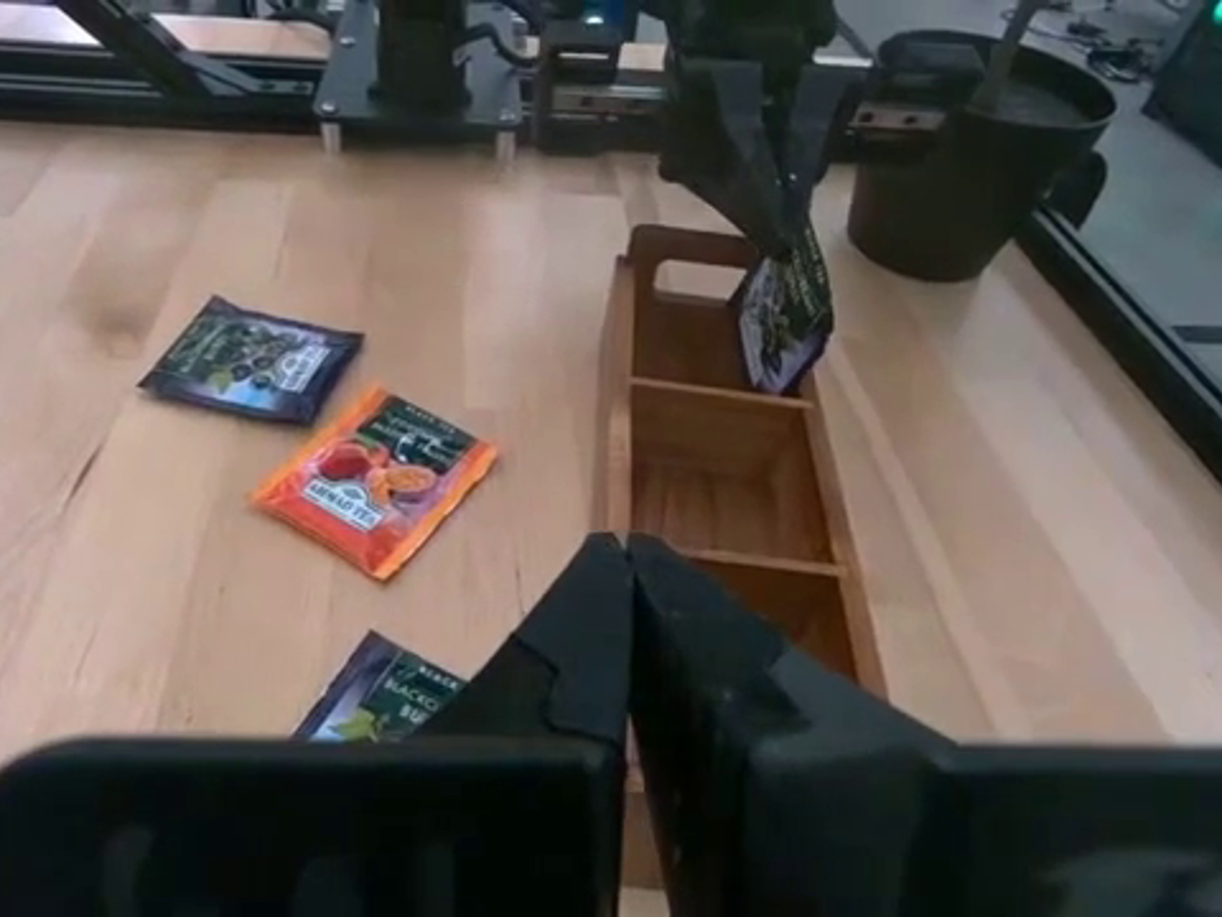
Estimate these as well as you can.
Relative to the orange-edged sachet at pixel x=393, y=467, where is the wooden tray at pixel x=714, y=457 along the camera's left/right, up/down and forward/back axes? 12.5 cm right, 0.4 cm up and 0.1 cm forward
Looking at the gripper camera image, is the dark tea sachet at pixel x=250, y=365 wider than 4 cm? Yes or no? yes
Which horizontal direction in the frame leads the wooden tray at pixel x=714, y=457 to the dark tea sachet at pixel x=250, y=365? left
